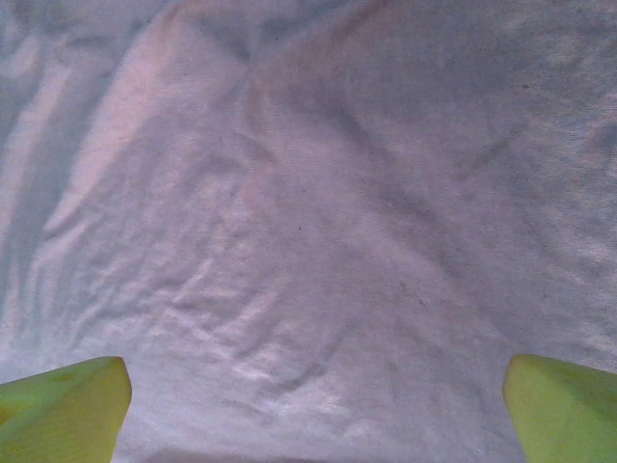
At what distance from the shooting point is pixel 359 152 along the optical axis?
0.17 m

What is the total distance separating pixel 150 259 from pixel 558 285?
0.708 ft

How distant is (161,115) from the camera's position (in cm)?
20.6

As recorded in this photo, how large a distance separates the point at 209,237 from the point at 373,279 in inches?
3.68

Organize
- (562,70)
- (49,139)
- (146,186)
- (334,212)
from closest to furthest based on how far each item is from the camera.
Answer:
(562,70)
(334,212)
(146,186)
(49,139)

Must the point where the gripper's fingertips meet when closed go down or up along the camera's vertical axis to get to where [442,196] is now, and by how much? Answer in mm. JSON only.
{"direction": "up", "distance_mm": 51}

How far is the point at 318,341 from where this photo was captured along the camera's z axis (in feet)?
0.64

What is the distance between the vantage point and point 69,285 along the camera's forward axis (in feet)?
0.91

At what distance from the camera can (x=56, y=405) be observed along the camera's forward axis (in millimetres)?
70

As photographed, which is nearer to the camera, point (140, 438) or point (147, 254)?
point (147, 254)

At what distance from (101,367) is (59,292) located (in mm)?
246

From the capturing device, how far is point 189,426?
24.9 cm

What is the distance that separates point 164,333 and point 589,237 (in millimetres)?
232

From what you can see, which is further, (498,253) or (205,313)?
(205,313)

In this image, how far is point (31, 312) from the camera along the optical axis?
30.8 cm

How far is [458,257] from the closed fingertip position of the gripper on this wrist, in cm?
9.3

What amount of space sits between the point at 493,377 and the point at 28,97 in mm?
332

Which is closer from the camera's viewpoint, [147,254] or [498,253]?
[498,253]

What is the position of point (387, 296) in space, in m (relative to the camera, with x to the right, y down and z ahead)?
(0.036, 0.028, 0.175)

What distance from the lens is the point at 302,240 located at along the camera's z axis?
0.618ft

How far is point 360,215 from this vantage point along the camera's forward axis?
174mm

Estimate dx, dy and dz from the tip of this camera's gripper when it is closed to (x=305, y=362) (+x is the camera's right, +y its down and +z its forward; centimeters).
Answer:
(-0.4, 3.3, 10.8)

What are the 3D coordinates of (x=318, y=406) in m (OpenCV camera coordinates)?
(0.005, 0.092, 0.202)

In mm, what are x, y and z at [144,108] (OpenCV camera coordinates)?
(-94, -72, 213)

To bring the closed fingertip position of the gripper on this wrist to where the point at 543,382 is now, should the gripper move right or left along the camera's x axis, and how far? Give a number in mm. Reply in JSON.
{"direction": "right", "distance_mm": 48}

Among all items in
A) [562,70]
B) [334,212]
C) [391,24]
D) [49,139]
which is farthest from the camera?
[49,139]

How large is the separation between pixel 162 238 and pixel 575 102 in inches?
8.27
